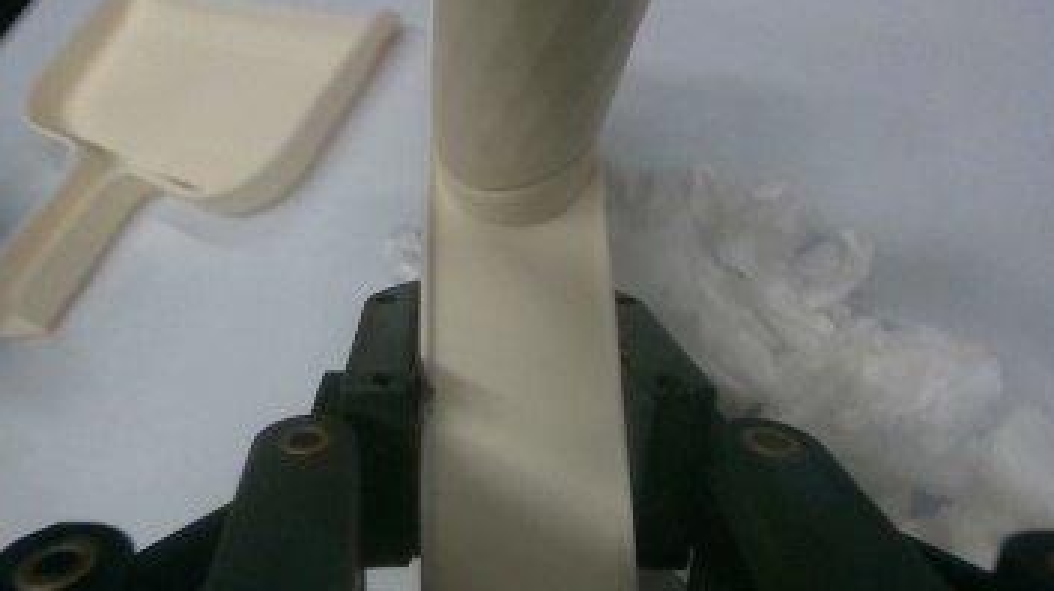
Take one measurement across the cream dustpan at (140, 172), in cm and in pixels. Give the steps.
True span ~ 17.2 cm
Edges: (36, 333), (251, 3)
Span in the image = sqrt((251 - 36)**2 + (333 - 3)**2) = 394 px
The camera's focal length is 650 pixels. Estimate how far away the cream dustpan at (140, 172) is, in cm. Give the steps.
Depth = focal length * true span / span in the image = 650 * 17.2 / 394 = 28.4 cm
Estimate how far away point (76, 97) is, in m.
0.32
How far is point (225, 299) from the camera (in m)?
0.23
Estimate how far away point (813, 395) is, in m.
0.15
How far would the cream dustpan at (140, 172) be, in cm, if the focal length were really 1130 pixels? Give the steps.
Depth = focal length * true span / span in the image = 1130 * 17.2 / 394 = 49.3 cm
